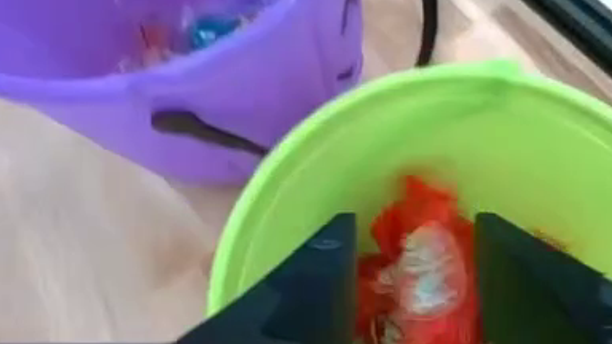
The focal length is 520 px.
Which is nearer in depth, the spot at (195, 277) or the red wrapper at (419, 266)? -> The red wrapper at (419, 266).
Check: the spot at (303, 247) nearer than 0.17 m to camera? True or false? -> True.
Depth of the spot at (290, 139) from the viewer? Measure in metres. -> Approximately 0.168 m.
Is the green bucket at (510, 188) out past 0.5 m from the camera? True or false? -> False.
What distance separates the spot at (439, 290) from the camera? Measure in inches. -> Approximately 7.4 in.
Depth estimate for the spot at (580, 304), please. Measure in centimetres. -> Approximately 6.5 cm.
